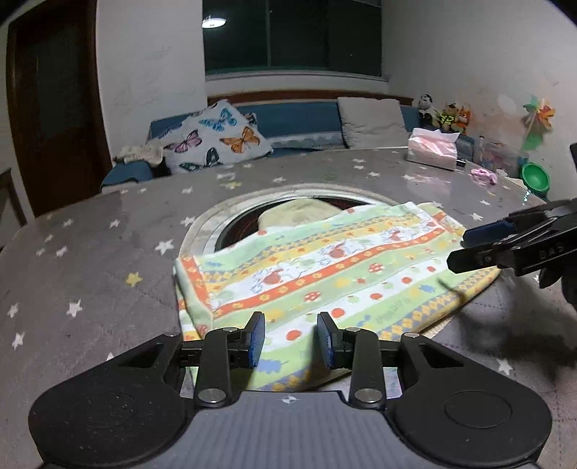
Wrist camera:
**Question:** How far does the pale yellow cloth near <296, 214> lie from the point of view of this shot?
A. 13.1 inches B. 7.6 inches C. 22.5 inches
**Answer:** A

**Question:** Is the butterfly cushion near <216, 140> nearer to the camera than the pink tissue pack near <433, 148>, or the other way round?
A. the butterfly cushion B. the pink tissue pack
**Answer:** B

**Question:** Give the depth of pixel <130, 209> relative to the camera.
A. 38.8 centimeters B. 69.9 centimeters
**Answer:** A

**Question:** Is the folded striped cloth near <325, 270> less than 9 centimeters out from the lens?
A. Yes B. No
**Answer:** B

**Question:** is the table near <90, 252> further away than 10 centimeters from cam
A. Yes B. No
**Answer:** A

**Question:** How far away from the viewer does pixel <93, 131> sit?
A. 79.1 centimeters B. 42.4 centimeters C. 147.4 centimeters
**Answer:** C

